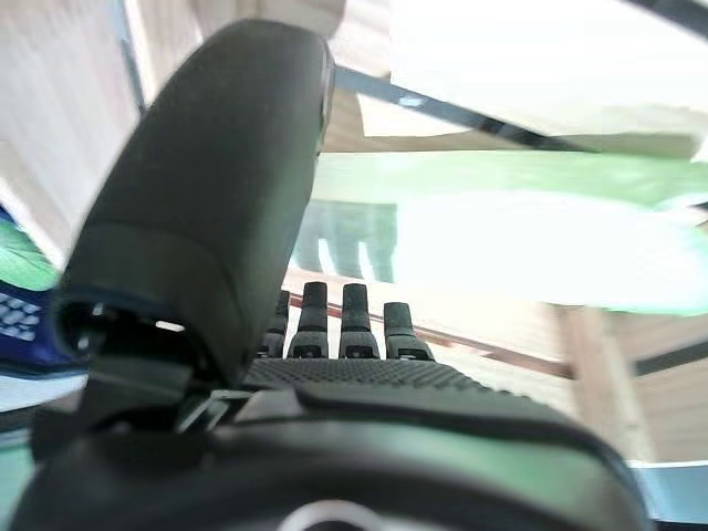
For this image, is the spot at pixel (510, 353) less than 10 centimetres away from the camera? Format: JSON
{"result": false}

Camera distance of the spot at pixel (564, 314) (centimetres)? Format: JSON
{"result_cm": 27.0}

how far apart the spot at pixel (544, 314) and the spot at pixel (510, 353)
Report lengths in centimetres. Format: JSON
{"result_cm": 4.3}

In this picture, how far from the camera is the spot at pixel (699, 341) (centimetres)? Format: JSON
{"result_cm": 20.3}

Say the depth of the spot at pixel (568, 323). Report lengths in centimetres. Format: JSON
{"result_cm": 26.8}

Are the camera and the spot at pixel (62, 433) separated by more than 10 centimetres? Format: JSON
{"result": false}

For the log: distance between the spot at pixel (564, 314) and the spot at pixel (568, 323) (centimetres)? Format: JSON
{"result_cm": 0.7}

